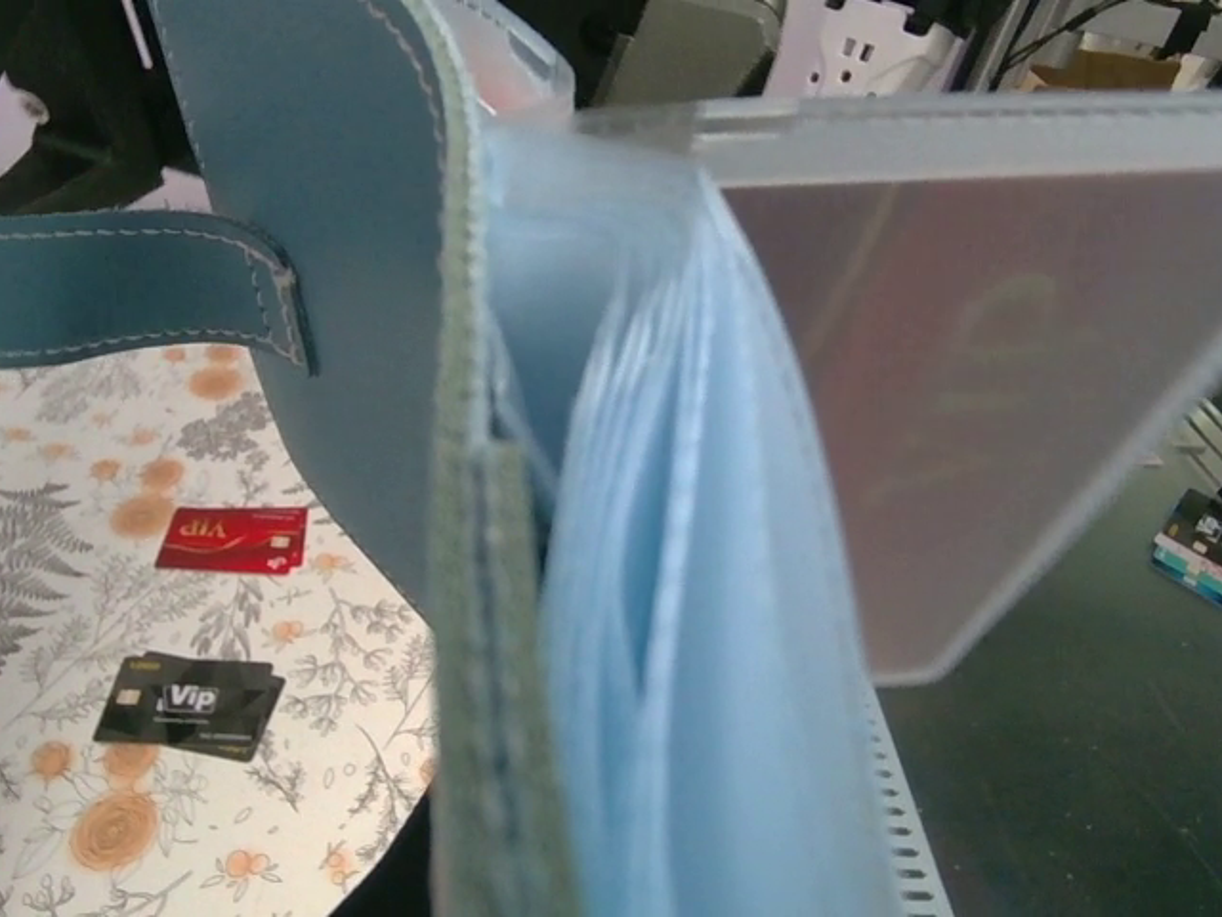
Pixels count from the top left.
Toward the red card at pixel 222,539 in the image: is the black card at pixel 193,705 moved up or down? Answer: up
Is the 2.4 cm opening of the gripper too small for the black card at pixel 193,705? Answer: Yes.
